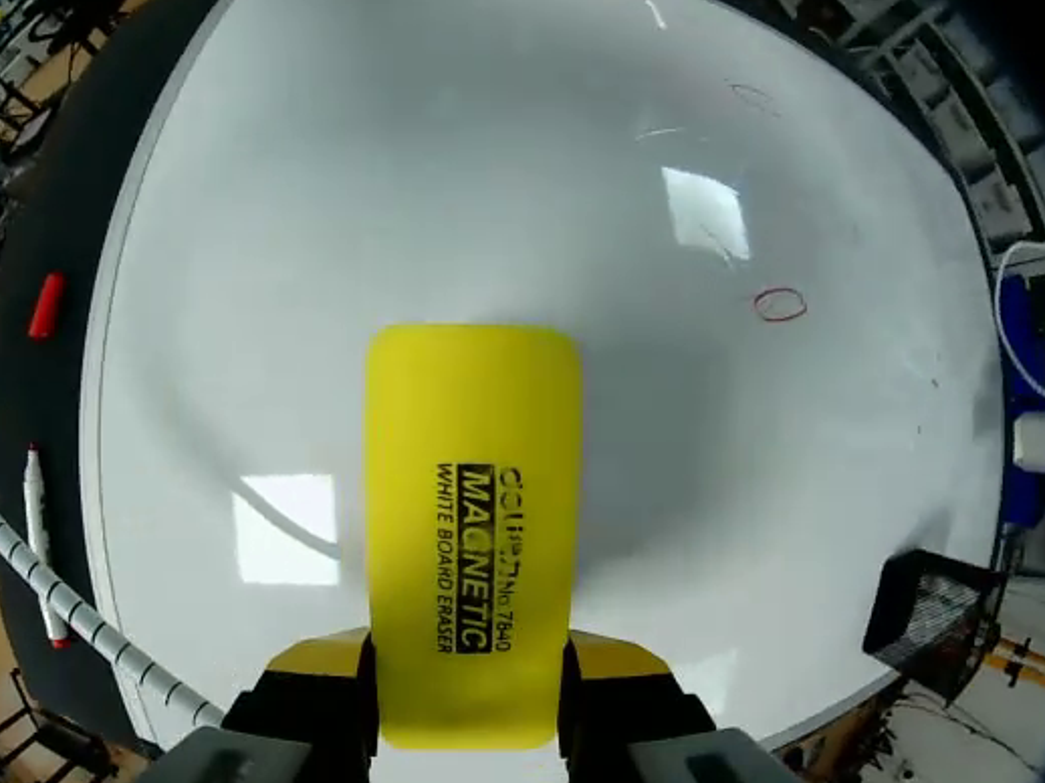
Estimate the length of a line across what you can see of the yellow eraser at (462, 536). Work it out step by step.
Physical size ≈ 4.3 cm
Opposite edges: (368, 536), (573, 536)
Size in the image = 573 - 368 = 205 px
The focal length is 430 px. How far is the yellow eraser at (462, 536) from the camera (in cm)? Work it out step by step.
Depth = focal length × physical size / size in the image = 430 × 4.3 / 205 = 9.0 cm
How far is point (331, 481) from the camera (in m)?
0.16
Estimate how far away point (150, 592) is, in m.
0.15
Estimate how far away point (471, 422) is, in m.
0.09
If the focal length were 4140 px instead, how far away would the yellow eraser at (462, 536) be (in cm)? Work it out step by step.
Depth = focal length × physical size / size in the image = 4140 × 4.3 / 205 = 86.8 cm
